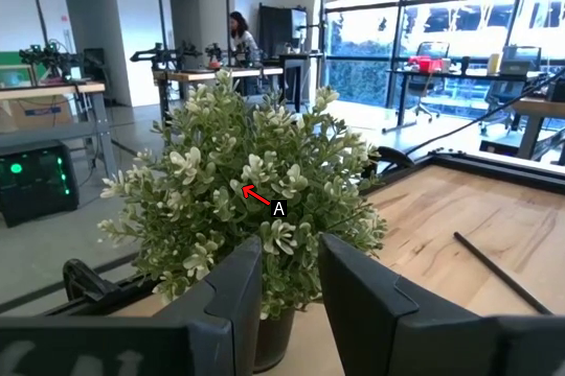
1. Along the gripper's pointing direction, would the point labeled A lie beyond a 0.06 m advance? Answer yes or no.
Yes
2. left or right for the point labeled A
Left
